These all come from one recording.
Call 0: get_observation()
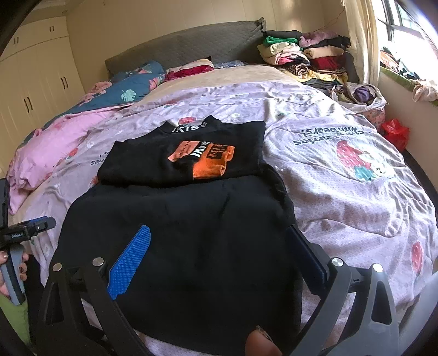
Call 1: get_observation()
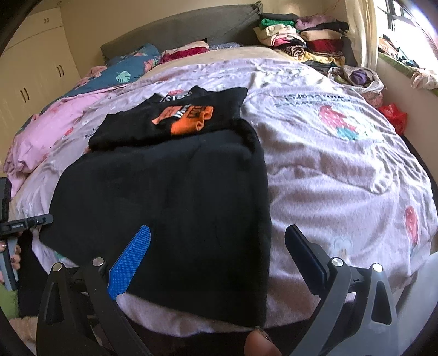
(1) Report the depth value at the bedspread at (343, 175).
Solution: 16.8cm
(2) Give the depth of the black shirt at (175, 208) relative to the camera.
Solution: 17.5cm
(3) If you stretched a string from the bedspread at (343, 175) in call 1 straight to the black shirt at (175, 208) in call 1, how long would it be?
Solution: 20.5cm
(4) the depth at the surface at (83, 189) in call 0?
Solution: 33.7cm
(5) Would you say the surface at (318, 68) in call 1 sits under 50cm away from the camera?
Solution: No
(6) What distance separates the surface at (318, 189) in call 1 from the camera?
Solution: 16.3cm
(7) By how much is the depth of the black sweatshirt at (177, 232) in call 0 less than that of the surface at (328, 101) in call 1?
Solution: 9.6cm
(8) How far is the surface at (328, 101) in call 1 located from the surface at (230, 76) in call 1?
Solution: 35.1cm
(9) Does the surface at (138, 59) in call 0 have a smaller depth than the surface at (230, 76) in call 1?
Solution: No
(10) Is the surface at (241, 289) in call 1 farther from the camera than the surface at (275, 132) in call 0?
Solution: No
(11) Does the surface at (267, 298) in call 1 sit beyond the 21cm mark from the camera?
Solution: No
